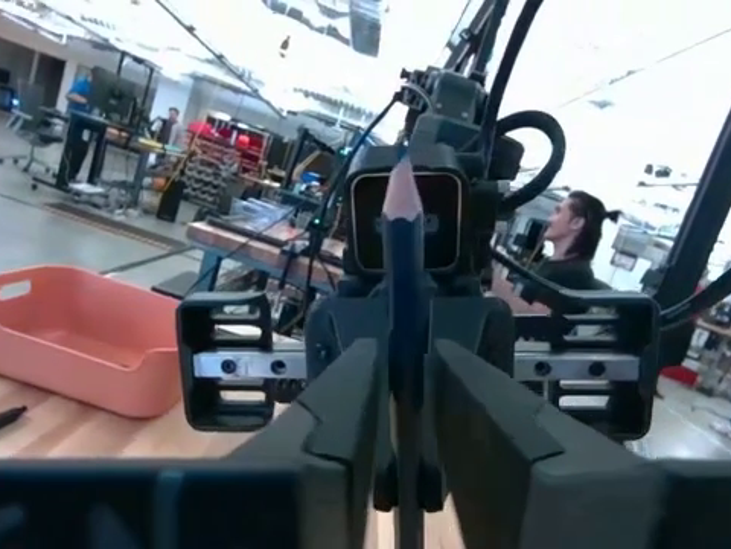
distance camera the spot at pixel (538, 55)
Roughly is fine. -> 4.4 m
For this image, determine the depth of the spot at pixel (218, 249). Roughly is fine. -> 1.6 m
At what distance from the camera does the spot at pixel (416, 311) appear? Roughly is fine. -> 0.1 m
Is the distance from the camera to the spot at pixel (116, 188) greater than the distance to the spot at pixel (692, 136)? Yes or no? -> Yes
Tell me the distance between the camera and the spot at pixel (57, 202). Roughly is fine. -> 4.6 m
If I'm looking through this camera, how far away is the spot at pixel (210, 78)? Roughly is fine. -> 4.9 m
